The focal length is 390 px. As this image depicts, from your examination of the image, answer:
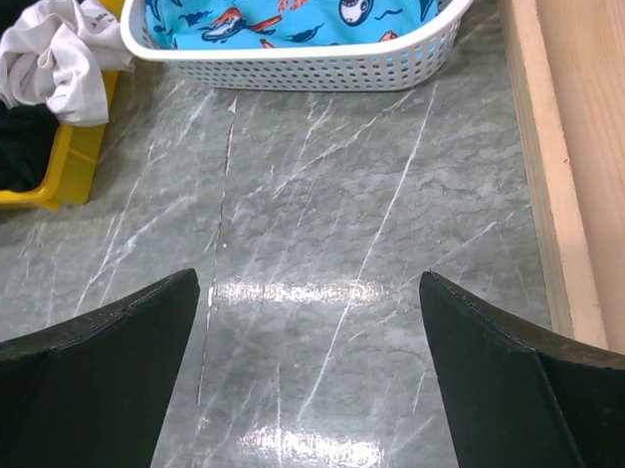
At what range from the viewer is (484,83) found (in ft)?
1.120

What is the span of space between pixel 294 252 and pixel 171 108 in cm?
25.2

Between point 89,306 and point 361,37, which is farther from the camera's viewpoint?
point 89,306

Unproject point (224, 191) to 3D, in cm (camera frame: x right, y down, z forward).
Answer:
(-9.1, -4.4, 40.8)

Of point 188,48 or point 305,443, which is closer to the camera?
point 305,443

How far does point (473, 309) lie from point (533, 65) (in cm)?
25.3

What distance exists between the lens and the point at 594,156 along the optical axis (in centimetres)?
29.0

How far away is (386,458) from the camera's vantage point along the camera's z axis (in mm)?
287

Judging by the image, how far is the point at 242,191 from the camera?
0.400 m

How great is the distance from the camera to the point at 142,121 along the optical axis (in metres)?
0.482

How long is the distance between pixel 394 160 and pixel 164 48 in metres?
0.280

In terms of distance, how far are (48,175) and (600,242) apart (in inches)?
20.07

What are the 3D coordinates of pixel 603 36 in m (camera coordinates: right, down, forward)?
(0.238, -0.162, 0.311)

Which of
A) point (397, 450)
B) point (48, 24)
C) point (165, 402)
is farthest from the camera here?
point (48, 24)

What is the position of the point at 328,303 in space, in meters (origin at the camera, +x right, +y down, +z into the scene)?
(0.014, 0.060, 0.335)

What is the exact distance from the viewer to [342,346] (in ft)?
1.055

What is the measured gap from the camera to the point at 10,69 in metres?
0.431

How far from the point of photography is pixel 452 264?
0.309 m

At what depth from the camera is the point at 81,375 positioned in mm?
81

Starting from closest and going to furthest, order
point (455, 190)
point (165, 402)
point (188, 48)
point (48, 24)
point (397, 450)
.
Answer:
point (165, 402), point (397, 450), point (455, 190), point (188, 48), point (48, 24)

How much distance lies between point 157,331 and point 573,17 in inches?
15.72

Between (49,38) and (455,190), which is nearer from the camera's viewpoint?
(455,190)

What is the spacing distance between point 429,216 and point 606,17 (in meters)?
0.218
